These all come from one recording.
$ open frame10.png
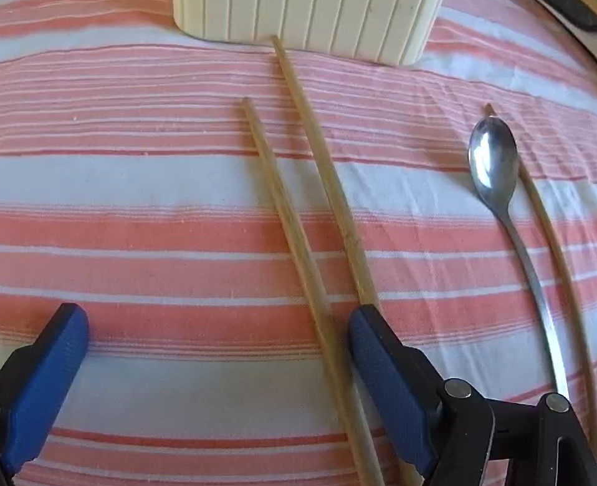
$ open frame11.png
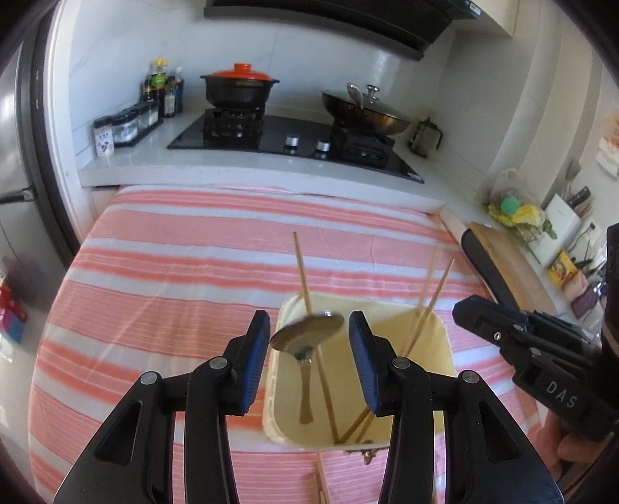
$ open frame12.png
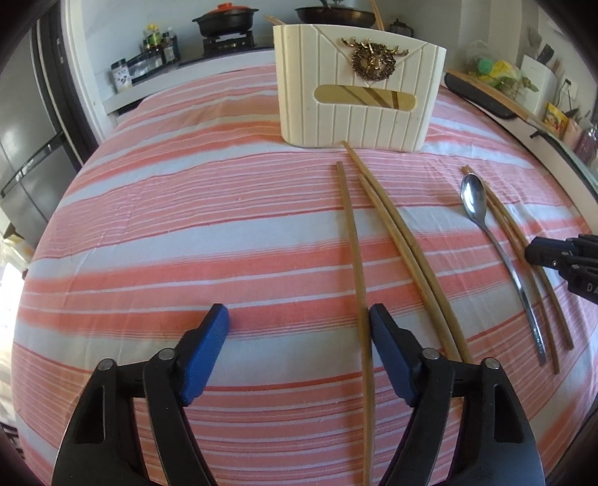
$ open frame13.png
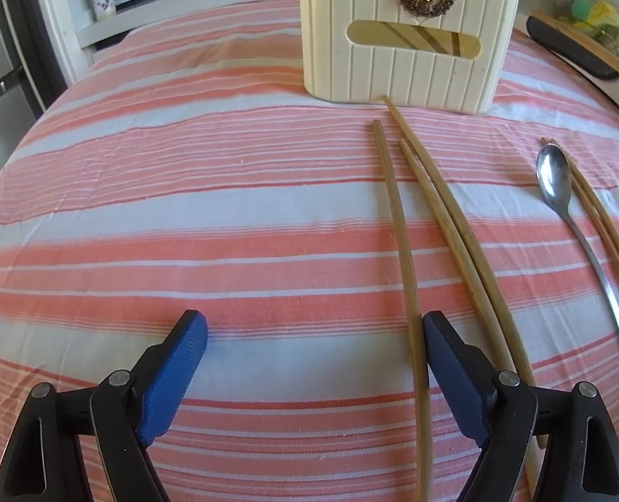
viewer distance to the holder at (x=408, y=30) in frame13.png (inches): 6.2
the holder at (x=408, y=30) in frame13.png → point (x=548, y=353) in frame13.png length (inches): 8.1
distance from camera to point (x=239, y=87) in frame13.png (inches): 9.0
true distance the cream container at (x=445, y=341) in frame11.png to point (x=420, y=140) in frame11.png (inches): 41.0
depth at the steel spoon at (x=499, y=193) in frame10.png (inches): 6.7
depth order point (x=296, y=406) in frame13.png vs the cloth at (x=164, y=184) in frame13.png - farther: cloth at (x=164, y=184) in frame13.png
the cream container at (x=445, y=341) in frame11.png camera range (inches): 7.6
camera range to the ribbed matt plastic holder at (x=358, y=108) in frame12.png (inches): 7.0
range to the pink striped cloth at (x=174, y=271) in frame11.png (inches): 12.7
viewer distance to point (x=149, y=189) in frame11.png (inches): 17.5
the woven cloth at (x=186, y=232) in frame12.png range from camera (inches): 6.1
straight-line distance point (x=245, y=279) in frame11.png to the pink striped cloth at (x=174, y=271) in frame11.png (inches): 4.5
